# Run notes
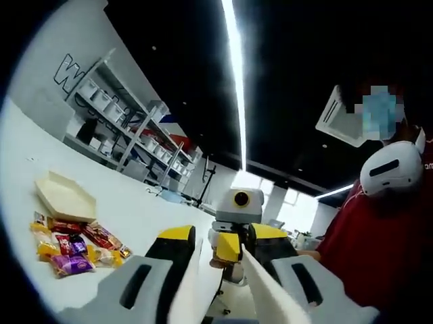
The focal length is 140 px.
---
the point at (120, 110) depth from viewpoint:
1.77 metres
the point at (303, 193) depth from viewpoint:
5.04 metres
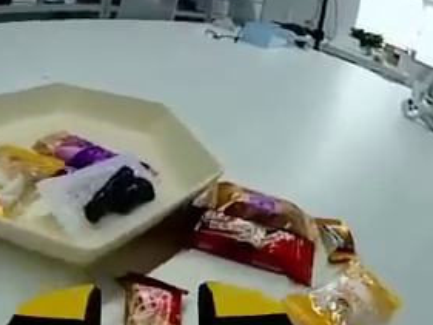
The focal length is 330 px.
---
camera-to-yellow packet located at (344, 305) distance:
0.16 metres
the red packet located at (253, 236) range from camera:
0.19 metres
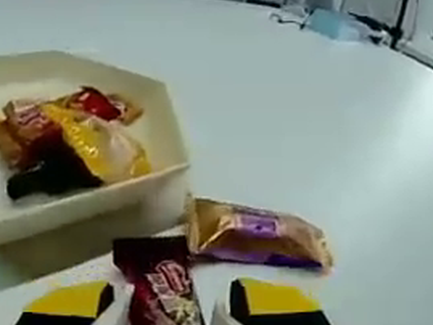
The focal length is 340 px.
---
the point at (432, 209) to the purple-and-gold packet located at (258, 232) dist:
0.20 metres
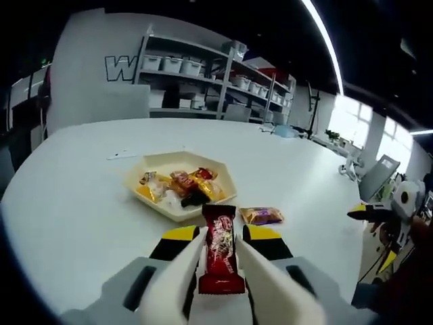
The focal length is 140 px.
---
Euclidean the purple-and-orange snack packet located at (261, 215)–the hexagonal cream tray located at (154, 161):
0.25 metres
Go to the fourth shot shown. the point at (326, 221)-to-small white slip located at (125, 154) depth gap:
0.11 metres
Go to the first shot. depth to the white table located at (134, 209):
0.52 metres
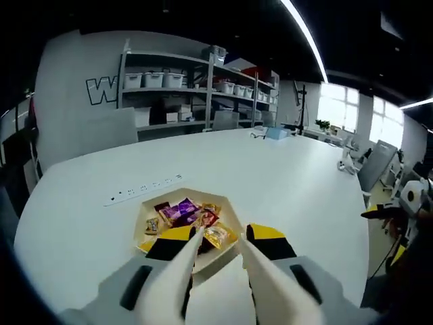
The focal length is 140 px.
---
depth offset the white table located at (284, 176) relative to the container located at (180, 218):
0.26 metres
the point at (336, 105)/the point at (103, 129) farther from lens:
the point at (336, 105)
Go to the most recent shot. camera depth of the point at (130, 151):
0.66 metres
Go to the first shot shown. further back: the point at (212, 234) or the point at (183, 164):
the point at (183, 164)
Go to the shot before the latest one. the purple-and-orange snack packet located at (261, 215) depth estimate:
0.22 metres
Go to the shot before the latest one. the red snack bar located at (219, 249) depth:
0.09 metres
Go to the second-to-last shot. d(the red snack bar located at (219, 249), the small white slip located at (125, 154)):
0.38 metres
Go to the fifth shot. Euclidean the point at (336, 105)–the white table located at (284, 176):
5.31 metres
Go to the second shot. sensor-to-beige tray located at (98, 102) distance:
0.28 metres
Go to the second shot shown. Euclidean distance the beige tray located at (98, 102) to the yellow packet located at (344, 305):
0.26 metres
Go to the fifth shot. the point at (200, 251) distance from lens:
0.19 metres
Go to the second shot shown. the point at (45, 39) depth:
0.61 metres
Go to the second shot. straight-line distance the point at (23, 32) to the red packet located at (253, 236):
0.74 metres
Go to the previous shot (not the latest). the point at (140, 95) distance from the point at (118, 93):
0.18 metres
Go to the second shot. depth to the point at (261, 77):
0.66 metres
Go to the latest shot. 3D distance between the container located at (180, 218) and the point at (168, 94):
2.41 metres
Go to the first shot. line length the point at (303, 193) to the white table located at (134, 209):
6.00 metres
